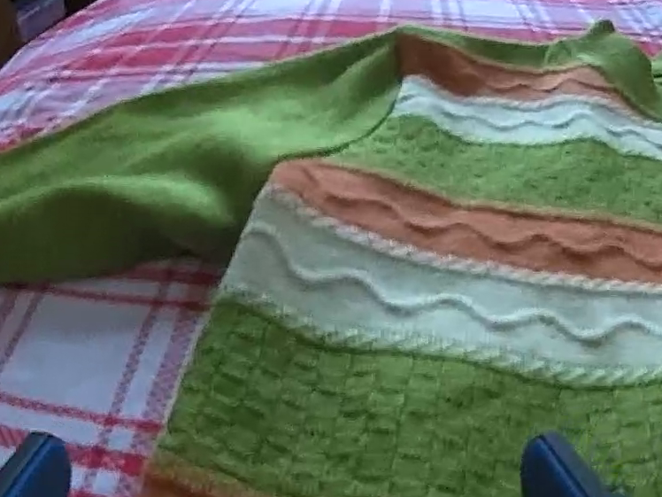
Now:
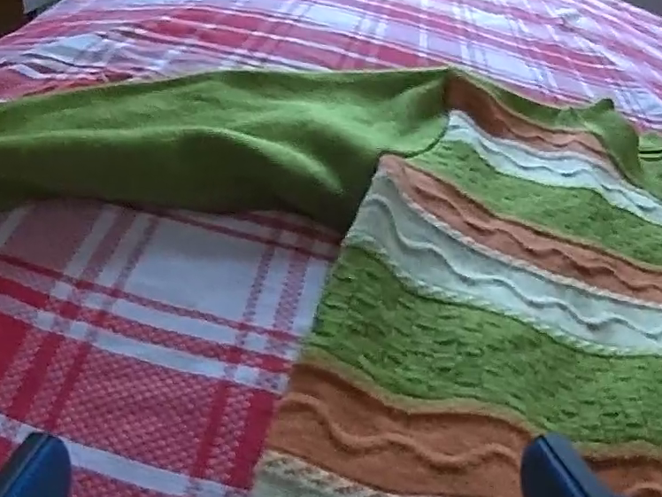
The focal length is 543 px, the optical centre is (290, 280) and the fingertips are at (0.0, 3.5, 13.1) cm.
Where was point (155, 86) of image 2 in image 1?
[58, 136]
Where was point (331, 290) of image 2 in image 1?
[192, 366]
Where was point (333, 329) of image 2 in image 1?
[185, 422]
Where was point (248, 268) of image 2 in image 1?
[126, 342]
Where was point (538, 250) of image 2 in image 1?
[513, 241]
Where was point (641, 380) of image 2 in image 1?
[657, 425]
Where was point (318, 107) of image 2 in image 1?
[234, 116]
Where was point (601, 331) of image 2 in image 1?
[603, 347]
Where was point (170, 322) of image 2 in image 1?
[36, 423]
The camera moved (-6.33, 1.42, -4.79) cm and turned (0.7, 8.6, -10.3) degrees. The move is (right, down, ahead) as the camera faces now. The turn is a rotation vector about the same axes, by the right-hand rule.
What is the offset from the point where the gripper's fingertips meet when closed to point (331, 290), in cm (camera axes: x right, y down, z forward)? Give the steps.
Match in image 1: (192, 366)
Lens distortion: small
Without the rotation = (192, 366) rotated by (-0.7, -8.6, 10.3) degrees = (90, 349)
Disparity in x = 90 - 331 = -241 px
Pixels from centre = 90 - 290 = -200 px
Depth = (focal length * move right - pixels from centre * move ahead) / disparity = (543 * (-6.33) - (-200) * (-4.79)) / (-241) = (-3437.19 - 958) / (-241) = -4395.19 / (-241) = 18.2 cm
Right of the camera = (x - centre x) * depth / focal length = (331 - 290) * 18.2 / 543 = 1.4 cm
Down from the camera = (y - centre y) * depth / focal length = (290 - 280) * 18.2 / 543 = 0.3 cm
Offset = (right, down, depth) - fingertips = (1.4, 0.3, 18.2) - (0.0, 3.5, 13.1) = (1.4, -3.2, 5.1) cm
Would closing now pinch that exact spot? no
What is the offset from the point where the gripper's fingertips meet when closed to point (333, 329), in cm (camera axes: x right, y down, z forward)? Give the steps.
Match in image 1: (185, 422)
Lens distortion: small
Without the rotation = (185, 422) rotated by (-0.7, -8.6, 10.3) degrees = (71, 406)
Disparity in x = 71 - 333 = -262 px
Pixels from centre = 71 - 290 = -219 px
Depth = (focal length * move right - pixels from centre * move ahead) / disparity = (543 * (-6.33) - (-219) * (-4.79)) / (-262) = (-3437.19 - 1049.01) / (-262) = -4486.2 / (-262) = 17.1 cm
Right of the camera = (x - centre x) * depth / focal length = (333 - 290) * 17.1 / 543 = 1.4 cm
Down from the camera = (y - centre y) * depth / focal length = (329 - 280) * 17.1 / 543 = 1.5 cm
Offset = (right, down, depth) - fingertips = (1.4, 1.5, 17.1) - (0.0, 3.5, 13.1) = (1.4, -2.0, 4.0) cm
Would closing now pinch that exact spot? no
